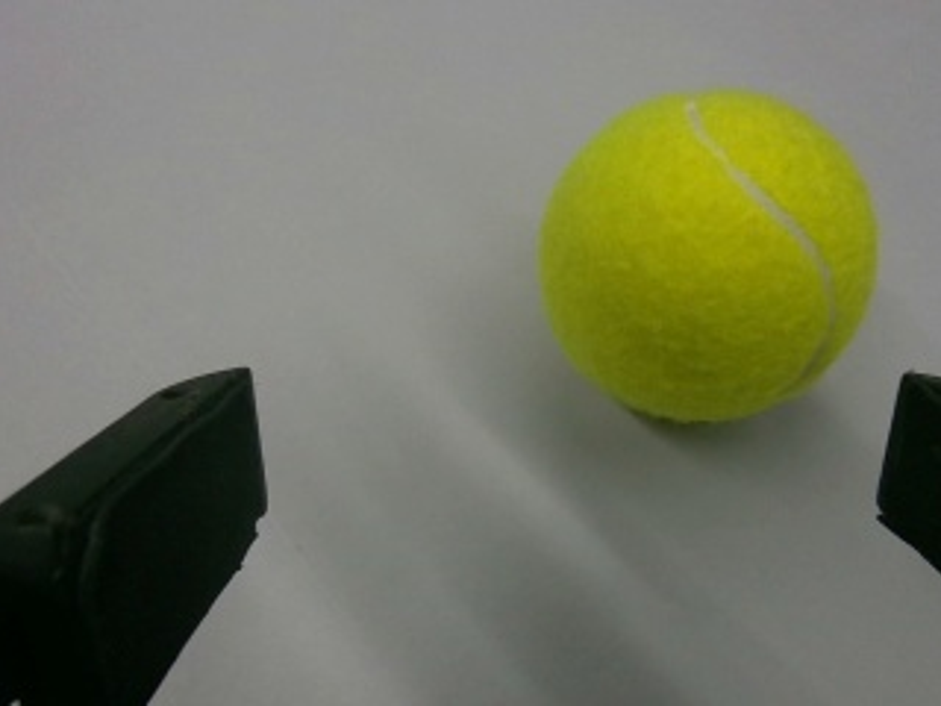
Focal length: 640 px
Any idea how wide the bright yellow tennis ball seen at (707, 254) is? roughly 6 centimetres
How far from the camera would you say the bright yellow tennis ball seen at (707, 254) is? roughly 10 centimetres
